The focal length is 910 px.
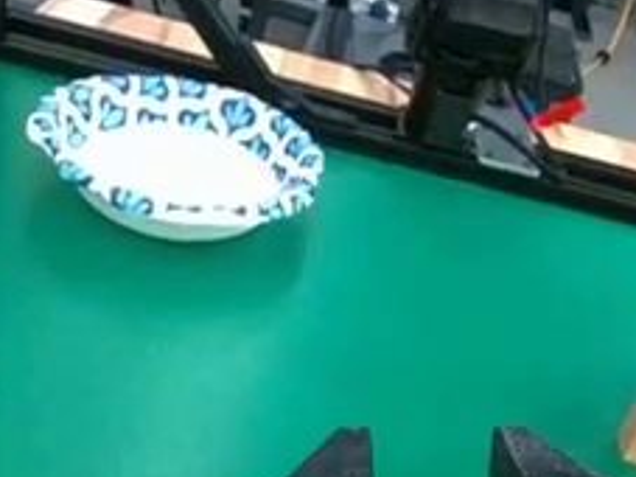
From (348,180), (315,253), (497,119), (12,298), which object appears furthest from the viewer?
(497,119)

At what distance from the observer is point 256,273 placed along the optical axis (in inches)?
21.77

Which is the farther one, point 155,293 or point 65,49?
point 65,49

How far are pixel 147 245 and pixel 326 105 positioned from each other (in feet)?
0.838

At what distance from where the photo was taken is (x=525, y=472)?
90 millimetres

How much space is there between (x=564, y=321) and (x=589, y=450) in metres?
0.122

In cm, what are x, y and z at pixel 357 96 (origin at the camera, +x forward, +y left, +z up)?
(78.3, -3.4, 11.7)

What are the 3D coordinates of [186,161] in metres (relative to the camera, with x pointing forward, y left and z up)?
(0.627, 0.088, 0.050)

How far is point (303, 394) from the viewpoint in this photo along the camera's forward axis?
0.468 meters

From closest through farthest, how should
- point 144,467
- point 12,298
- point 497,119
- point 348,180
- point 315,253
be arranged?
1. point 144,467
2. point 12,298
3. point 315,253
4. point 348,180
5. point 497,119

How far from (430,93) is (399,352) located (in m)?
0.267

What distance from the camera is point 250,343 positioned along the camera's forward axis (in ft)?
1.617

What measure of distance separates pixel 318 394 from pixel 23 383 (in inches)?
5.65

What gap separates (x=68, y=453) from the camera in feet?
1.318

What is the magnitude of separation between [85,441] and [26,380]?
0.160 feet

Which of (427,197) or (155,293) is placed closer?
(155,293)

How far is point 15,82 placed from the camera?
702mm

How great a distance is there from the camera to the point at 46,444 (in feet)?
1.321

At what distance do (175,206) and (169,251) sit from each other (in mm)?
41

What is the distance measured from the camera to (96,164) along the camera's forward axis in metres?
0.594

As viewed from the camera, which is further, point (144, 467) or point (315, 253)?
point (315, 253)

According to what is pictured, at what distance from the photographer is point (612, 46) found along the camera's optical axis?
3907 millimetres

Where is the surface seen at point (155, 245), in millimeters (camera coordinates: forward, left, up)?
(554, 96, -5)
